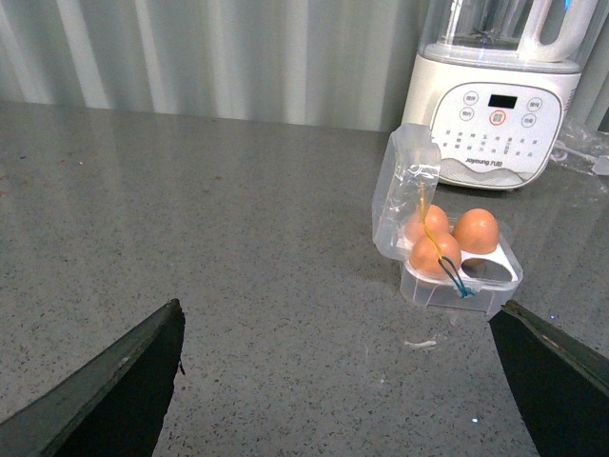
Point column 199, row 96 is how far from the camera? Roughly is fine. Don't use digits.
seventy-seven centimetres

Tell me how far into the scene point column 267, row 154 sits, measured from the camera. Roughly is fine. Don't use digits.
sixty-three centimetres

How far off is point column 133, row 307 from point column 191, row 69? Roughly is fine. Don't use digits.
fifty-eight centimetres

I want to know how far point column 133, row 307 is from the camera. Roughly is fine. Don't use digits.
thirty-two centimetres

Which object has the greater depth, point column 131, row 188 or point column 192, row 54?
point column 192, row 54

